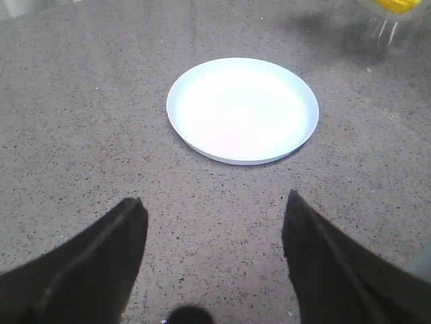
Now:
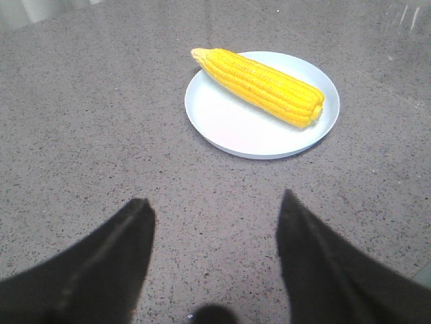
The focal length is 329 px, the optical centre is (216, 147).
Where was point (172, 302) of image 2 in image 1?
[145, 306]
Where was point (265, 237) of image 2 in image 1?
[242, 243]
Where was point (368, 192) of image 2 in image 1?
[343, 199]
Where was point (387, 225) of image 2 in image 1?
[360, 233]
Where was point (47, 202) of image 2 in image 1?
[19, 203]
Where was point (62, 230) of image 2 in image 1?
[34, 232]
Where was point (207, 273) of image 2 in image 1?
[182, 277]
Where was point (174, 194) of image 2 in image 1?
[151, 197]
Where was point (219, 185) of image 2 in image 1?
[198, 189]
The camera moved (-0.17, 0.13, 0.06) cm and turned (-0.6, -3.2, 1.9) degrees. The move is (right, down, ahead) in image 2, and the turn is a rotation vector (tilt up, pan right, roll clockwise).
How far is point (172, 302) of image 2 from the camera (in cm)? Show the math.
Match in image 1: (145, 306)
Lens distortion: small
Corrected for the turn = (145, 306) rotated by (0.6, 3.2, -1.9) degrees = (169, 302)
Disparity in x = 169 - 172 = -3 px, too small to triangulate
Depth by eye: about 26.9 cm
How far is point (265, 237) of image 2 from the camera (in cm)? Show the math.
Match in image 1: (242, 243)
Lens distortion: small
Corrected for the turn = (242, 243) rotated by (0.6, 3.2, -1.9) degrees = (264, 239)
Disparity in y = 239 - 237 = 2 px, too small to triangulate
Depth by eye: about 29.9 cm
